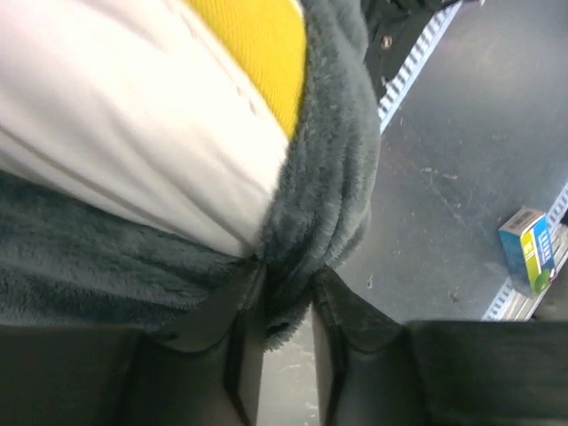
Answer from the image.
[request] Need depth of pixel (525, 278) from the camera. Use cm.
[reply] 53.1 cm
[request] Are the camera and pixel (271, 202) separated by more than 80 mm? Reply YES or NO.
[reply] YES
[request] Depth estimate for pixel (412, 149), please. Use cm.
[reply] 40.0 cm
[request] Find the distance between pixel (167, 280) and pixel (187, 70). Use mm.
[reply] 66 mm
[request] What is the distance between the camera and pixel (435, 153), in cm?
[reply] 41.7 cm
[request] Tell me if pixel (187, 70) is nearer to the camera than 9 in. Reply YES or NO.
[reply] YES
